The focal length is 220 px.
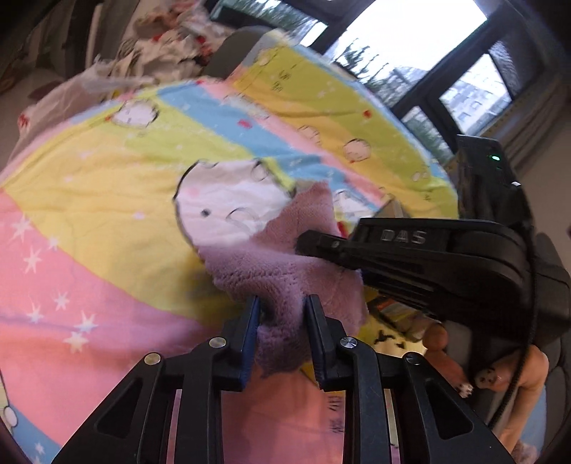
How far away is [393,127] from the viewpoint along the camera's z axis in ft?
1.649

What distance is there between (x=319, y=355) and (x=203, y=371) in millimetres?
42

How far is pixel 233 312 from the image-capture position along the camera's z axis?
152mm

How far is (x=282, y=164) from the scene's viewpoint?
11.99 inches

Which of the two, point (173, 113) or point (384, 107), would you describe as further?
point (384, 107)

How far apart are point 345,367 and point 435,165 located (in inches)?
32.87

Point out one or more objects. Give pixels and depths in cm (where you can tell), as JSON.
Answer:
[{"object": "window", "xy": [410, 42]}, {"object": "bright cartoon-print bedspread", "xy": [107, 200], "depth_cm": 13.0}, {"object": "fluffy purple cloth", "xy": [270, 271]}]

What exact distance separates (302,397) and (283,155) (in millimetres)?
312

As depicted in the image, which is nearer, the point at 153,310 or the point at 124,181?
the point at 153,310

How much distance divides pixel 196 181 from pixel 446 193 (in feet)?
2.489

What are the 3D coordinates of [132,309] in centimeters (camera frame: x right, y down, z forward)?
(-9.4, 4.1, 10.9)

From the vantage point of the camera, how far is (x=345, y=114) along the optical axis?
47.3 cm

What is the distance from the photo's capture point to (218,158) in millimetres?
236

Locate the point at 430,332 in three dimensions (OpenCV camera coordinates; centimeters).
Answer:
(7.5, 4.5, 8.7)

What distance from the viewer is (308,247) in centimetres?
14.9

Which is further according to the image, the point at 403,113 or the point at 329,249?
the point at 403,113

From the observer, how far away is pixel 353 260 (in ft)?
0.395

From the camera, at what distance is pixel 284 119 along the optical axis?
0.452 metres
